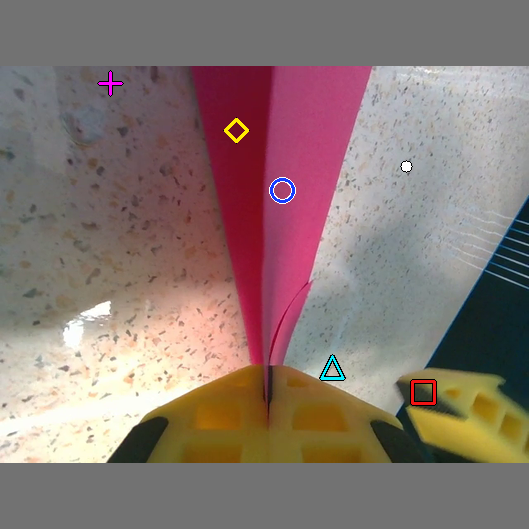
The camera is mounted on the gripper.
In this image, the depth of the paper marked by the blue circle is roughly 0.107 metres.
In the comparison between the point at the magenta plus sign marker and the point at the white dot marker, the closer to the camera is the point at the magenta plus sign marker.
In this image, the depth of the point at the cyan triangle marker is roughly 0.243 metres.
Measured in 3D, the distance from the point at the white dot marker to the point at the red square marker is 0.120 metres.
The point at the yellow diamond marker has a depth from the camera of 0.089 metres.
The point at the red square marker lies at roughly 0.133 metres from the camera.
